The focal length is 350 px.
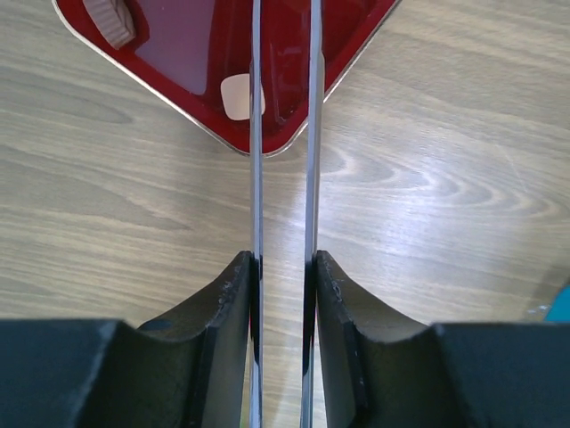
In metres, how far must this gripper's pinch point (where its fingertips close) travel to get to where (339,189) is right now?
0.12

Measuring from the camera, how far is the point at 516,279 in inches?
11.24

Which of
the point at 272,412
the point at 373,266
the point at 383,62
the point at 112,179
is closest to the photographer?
the point at 383,62

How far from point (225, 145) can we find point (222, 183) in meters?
0.03

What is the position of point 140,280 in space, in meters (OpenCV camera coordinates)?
(-0.126, 0.054, 0.296)

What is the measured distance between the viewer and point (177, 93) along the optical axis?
22.8cm

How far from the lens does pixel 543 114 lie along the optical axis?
0.775 ft

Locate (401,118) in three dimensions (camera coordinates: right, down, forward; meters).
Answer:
(0.078, -0.068, 0.240)

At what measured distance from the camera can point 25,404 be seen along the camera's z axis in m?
0.03

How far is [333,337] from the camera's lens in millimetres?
94

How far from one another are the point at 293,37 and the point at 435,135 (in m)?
0.12

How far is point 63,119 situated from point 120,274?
0.13 m

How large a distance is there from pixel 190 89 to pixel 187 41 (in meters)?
0.03

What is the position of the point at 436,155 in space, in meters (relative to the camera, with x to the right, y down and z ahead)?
(0.107, -0.044, 0.249)

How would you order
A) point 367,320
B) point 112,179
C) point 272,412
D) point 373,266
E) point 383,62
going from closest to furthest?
1. point 367,320
2. point 383,62
3. point 112,179
4. point 373,266
5. point 272,412

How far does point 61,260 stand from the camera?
0.29 m

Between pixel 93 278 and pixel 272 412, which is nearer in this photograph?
pixel 93 278

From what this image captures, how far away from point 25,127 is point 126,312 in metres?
0.17

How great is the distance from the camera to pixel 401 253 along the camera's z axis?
279 millimetres

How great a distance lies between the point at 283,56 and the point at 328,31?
0.03 m

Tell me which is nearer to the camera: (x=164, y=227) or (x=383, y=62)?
(x=383, y=62)

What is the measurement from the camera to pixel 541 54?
22.3cm

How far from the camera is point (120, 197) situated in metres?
0.27

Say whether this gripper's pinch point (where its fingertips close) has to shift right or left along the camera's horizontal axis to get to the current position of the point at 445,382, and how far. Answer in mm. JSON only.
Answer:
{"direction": "right", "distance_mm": 18}

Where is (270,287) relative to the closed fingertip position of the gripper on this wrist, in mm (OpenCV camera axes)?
(-13, 42, 146)

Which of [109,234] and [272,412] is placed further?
[272,412]

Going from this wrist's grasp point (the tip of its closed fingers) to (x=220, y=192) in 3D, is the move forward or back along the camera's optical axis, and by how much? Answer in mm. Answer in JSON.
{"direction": "forward", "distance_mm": 115}
